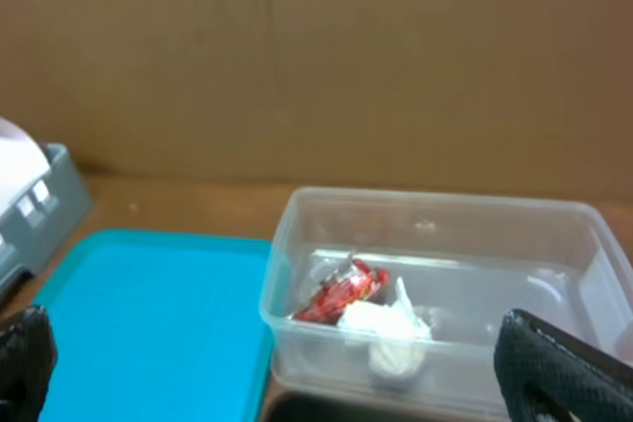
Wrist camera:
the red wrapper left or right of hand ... right
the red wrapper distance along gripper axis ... 0.345 meters
